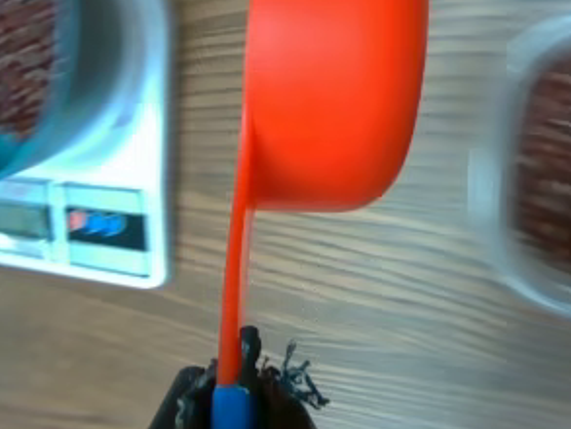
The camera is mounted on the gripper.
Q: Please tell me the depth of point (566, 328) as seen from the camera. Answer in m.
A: 0.313 meters
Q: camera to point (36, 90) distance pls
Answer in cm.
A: 35.9 centimeters
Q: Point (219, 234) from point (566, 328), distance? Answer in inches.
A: 7.5 inches
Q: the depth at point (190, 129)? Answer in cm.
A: 37.7 centimeters
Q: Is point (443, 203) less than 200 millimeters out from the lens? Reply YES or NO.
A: NO
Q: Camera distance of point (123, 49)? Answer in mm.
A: 337 millimeters
